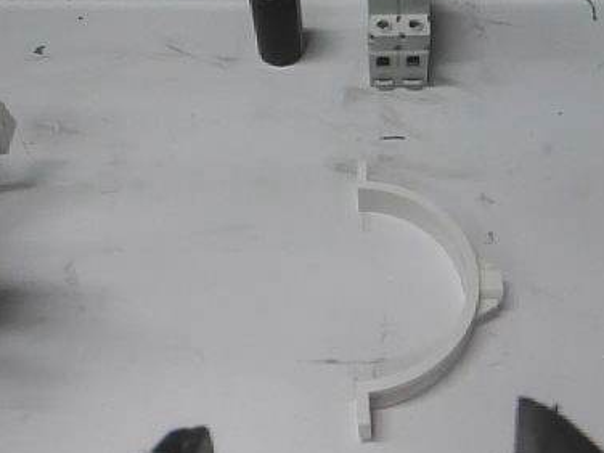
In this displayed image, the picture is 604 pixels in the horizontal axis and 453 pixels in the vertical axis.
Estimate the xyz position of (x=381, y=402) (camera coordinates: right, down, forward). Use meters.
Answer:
(0.037, 0.082, 0.366)

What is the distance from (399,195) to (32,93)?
0.800ft

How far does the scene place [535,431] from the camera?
10.3cm

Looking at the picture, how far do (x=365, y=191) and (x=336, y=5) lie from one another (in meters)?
0.164

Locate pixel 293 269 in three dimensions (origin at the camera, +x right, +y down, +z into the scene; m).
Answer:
(-0.005, 0.023, 0.418)

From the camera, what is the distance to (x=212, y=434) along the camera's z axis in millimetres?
370

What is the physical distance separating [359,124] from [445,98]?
2.18 inches

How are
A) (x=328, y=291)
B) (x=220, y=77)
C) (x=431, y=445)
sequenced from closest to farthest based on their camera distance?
1. (x=431, y=445)
2. (x=328, y=291)
3. (x=220, y=77)

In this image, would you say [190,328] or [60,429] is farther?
[190,328]

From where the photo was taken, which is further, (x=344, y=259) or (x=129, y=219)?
(x=129, y=219)

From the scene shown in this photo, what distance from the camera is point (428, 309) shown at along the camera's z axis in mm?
397

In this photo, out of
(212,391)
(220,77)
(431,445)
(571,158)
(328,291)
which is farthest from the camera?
(220,77)

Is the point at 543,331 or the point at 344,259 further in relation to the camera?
the point at 344,259

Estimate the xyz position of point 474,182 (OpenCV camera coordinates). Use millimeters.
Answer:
(97, -25, 439)

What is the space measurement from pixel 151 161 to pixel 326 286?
13.4 cm

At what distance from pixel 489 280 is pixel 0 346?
0.247 meters

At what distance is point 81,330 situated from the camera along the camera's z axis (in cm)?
40.8

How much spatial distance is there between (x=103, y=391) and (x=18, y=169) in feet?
0.514

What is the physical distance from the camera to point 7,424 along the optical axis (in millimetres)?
382

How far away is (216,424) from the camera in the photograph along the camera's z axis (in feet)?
1.221

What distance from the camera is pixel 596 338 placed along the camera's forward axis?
1.240ft

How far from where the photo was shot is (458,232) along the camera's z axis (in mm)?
398

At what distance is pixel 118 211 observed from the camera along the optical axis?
0.450 meters
